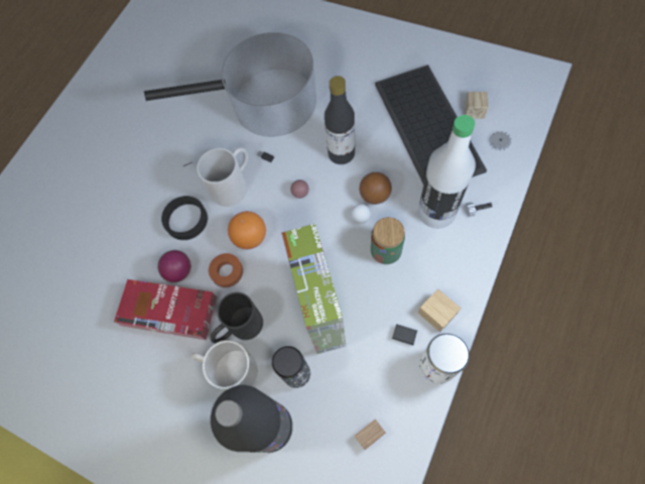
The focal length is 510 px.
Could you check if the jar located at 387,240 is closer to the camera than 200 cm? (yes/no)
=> yes
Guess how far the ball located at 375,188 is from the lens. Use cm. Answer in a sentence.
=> Relative to the camera, the ball located at 375,188 sits at a depth of 100.9 cm.
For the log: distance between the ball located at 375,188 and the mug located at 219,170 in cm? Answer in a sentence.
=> Between the ball located at 375,188 and the mug located at 219,170, the distance is 34.3 cm.
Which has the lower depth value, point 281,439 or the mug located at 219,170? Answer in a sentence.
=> Of point 281,439 and the mug located at 219,170, the one in front from the camera's view is point 281,439.
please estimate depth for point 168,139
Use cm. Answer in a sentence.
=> Point 168,139 lies at roughly 116.7 cm from the camera.
